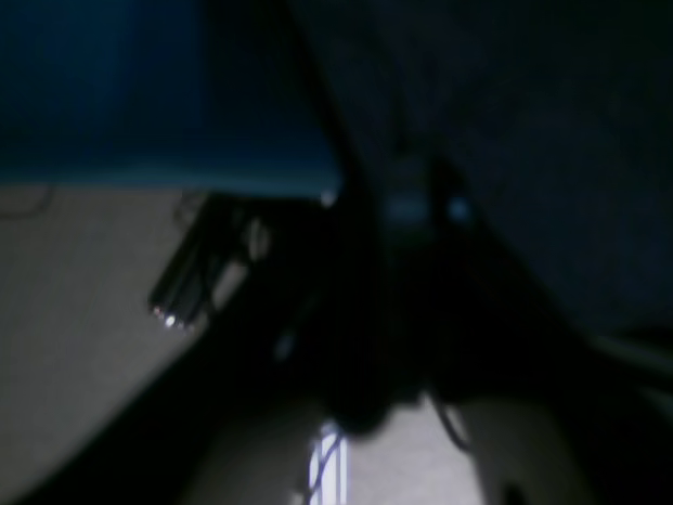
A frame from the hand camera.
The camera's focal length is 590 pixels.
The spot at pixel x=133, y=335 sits 0.866 m from the camera.
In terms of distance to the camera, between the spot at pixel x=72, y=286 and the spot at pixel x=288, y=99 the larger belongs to the spot at pixel x=72, y=286.
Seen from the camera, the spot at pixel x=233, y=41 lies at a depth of 0.151 m.
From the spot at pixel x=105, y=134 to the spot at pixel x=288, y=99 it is 0.045 m.
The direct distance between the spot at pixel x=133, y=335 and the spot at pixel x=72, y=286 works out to 0.104 m.
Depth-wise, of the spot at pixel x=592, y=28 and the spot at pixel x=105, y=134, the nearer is the spot at pixel x=105, y=134.
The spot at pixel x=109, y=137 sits 0.146 m from the camera.
